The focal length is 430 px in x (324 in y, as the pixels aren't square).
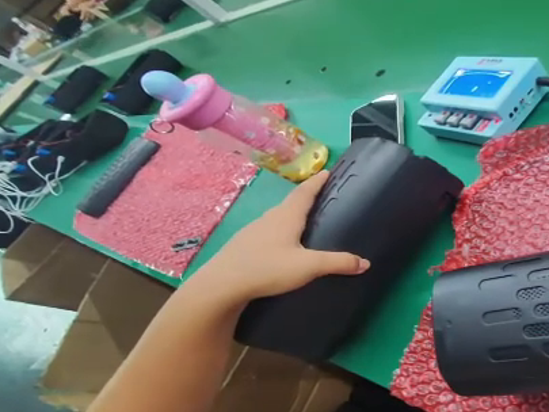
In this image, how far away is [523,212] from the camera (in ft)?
0.991

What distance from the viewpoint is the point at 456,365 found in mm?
190

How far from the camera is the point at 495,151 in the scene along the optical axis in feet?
1.101

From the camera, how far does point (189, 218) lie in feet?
2.446

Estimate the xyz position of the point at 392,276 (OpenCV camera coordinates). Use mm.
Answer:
(87, 72, 332)

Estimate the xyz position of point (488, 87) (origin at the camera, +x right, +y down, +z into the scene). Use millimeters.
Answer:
(179, -144, 356)

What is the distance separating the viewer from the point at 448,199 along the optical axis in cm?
33.4

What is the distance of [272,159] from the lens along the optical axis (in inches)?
21.77

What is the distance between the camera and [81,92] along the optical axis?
2088mm

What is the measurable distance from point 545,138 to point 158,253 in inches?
23.65

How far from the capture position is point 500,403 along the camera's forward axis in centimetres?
23.5

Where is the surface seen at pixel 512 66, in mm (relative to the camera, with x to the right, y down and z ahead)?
(197, -166, 345)

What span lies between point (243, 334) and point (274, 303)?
37mm

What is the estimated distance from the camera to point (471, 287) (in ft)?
0.663

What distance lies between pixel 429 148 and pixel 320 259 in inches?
9.15
